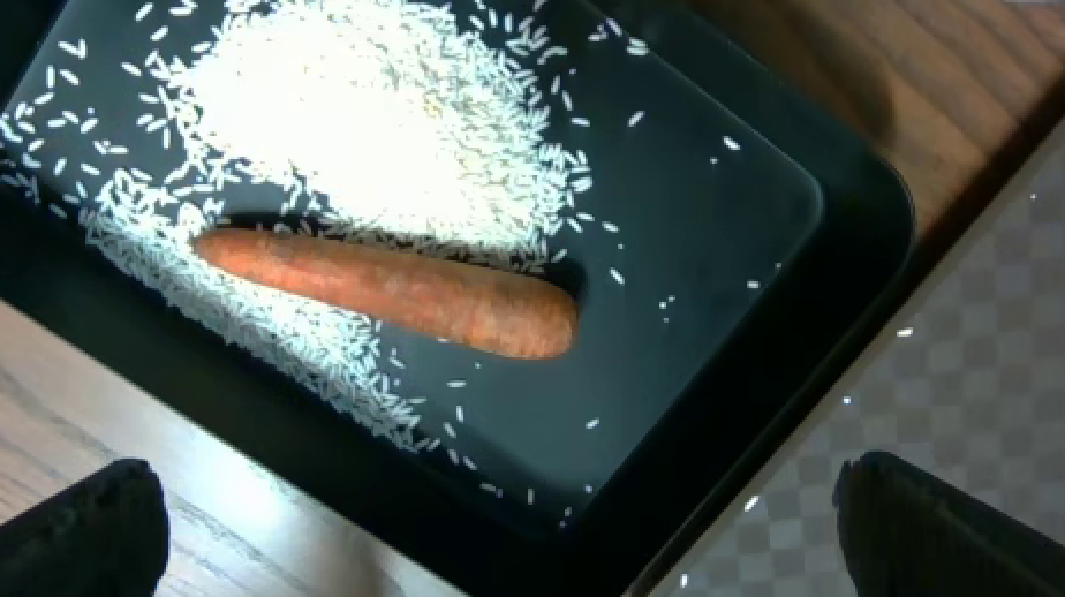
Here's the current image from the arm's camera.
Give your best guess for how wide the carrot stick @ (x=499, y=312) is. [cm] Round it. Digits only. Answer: 2
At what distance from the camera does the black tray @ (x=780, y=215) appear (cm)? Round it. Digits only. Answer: 26
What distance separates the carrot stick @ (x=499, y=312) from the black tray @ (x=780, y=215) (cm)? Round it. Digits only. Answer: 10
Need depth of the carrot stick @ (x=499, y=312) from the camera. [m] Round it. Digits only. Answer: 0.24
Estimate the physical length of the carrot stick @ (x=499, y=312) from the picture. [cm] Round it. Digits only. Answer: 13
